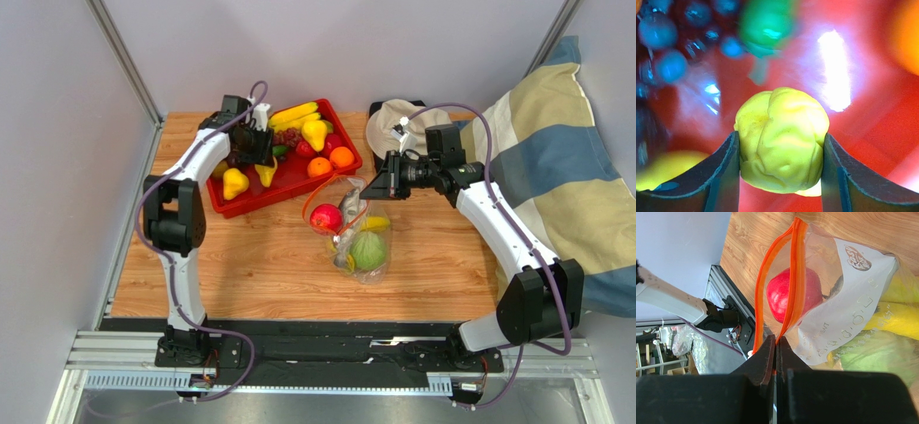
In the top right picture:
Determine how far the end effector tips are from the small lumpy yellow fruit at [781, 120]. (in meters) 0.031 metres
